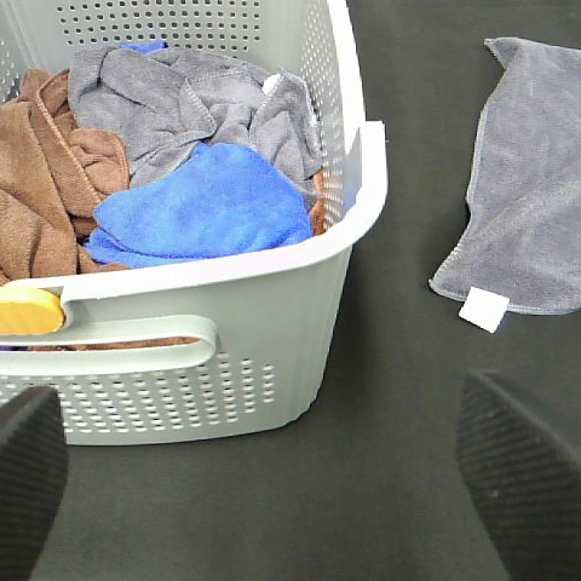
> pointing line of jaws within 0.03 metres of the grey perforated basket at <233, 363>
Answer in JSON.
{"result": false}
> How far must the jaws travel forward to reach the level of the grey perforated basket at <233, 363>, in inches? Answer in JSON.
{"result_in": 5}
